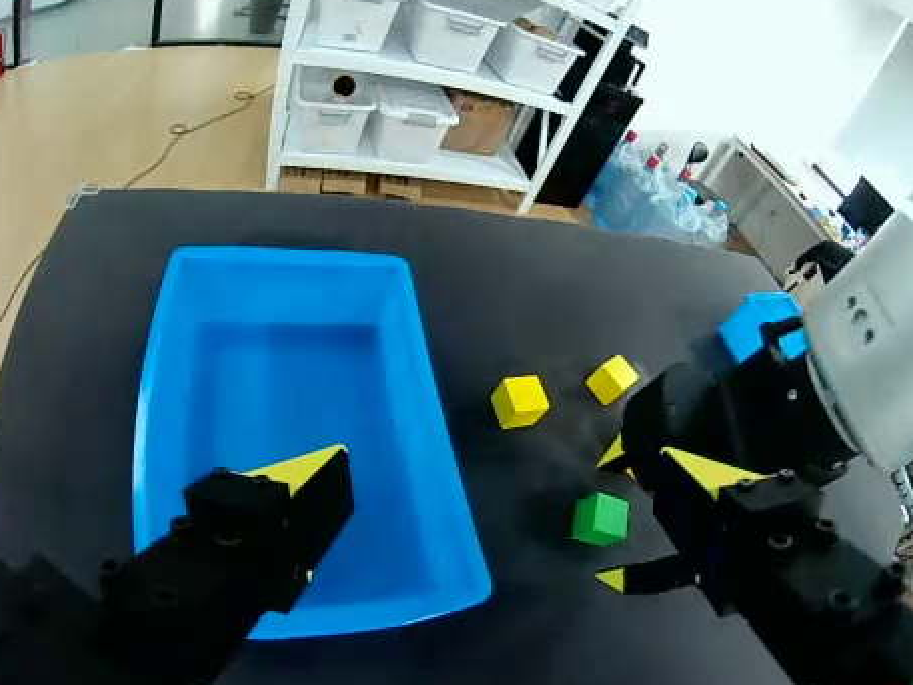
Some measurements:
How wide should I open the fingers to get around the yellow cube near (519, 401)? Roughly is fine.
approx. 0.04 metres

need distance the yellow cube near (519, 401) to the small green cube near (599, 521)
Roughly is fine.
approx. 0.11 metres

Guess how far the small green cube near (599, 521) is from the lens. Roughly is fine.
approx. 0.26 metres

